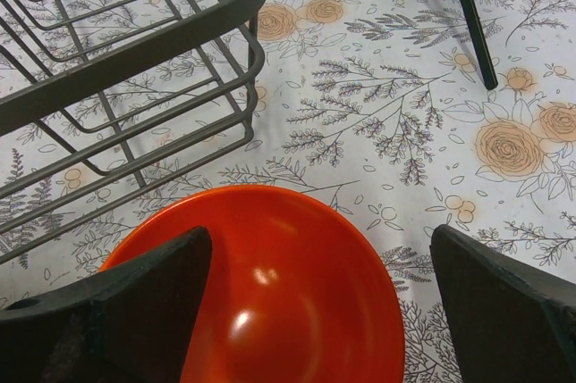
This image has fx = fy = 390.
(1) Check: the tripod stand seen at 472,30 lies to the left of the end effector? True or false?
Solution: false
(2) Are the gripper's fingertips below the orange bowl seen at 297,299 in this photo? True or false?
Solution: false
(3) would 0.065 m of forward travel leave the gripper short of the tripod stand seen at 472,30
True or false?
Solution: true
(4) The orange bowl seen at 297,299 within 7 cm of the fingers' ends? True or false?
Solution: true
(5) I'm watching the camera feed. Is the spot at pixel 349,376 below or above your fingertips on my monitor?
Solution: below
